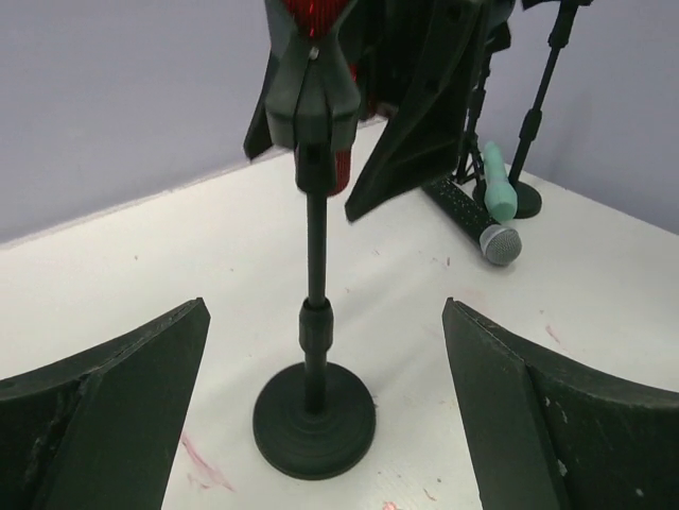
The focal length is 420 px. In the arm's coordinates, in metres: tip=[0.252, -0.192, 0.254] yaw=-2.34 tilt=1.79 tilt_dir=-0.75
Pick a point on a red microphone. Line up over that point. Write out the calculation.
Red microphone: pixel (314, 16)
Where the gripper would land: below the picture
Offset right in the picture ≈ -0.009 m
Offset up in the picture ≈ 0.081 m
Picture right, in the arm's axes = (cos(yaw), sin(yaw)) = (cos(-2.34), sin(-2.34)) = (-0.696, -0.718)
Picture up, in the arm's axes = (-sin(yaw), cos(yaw)) = (0.718, -0.696)
Move = offset right * picture right + offset up * picture up = -0.009 * (-0.696, -0.718) + 0.081 * (0.718, -0.696) = (0.064, -0.050) m
New position = tip + move = (0.252, -0.192) + (0.064, -0.050) = (0.316, -0.242) m
Distance to move = sqrt(0.064^2 + (-0.050)^2) = 0.081 m
Lined up before the move (within 0.02 m)? 0.081 >= 0.02, so no
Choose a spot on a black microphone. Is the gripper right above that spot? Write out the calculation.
Black microphone: pixel (499, 241)
Where the gripper would land: below the picture
Offset right in the picture ≈ 0.215 m
Offset up in the picture ≈ 0.328 m
Picture right, in the arm's axes = (cos(yaw), sin(yaw)) = (cos(-2.34), sin(-2.34)) = (-0.696, -0.718)
Picture up, in the arm's axes = (-sin(yaw), cos(yaw)) = (0.718, -0.696)
Move = offset right * picture right + offset up * picture up = 0.215 * (-0.696, -0.718) + 0.328 * (0.718, -0.696) = (0.086, -0.383) m
New position = tip + move = (0.252, -0.192) + (0.086, -0.383) = (0.338, -0.575) m
Distance to move = sqrt(0.086^2 + (-0.383)^2) = 0.393 m
Lined up (within 0.02 m)? 0.393 >= 0.02, so no
